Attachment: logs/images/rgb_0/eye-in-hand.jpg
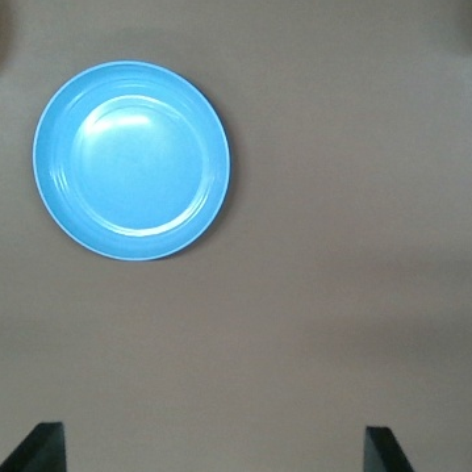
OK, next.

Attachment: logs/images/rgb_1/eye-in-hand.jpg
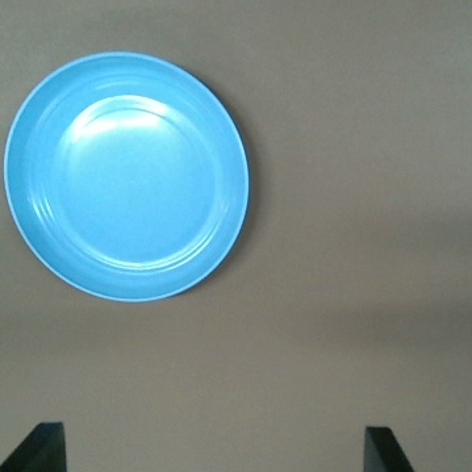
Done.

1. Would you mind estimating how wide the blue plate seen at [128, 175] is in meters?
0.202 m
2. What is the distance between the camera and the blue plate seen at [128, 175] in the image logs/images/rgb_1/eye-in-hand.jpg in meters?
0.427 m
